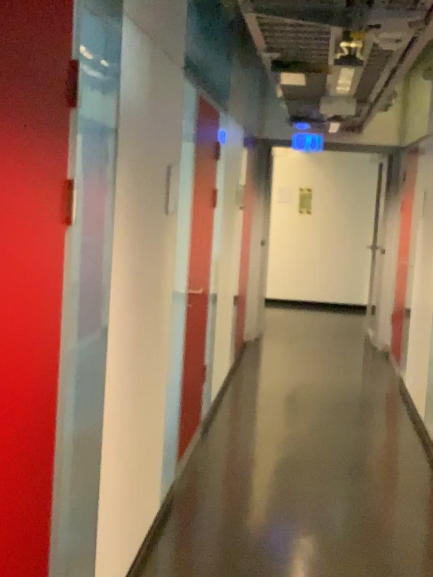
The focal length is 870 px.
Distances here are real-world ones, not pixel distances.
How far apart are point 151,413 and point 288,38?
1861 millimetres

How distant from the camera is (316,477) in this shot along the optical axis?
16.0ft

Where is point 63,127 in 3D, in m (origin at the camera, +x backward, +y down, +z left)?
(-2.16, -0.40, 0.38)

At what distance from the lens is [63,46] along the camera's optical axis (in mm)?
2131

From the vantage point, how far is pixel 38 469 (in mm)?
2248

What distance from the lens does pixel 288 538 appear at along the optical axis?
4.05 meters

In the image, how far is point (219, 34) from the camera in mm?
4214

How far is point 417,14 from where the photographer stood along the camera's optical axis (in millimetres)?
3163

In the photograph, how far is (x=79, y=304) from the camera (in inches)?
109

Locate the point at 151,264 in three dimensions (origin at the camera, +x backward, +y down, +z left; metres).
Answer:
(-3.56, -0.10, 0.27)

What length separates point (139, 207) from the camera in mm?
3268

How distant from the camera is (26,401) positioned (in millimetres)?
2083

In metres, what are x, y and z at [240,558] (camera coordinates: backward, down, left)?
(-3.81, 1.18, -0.10)
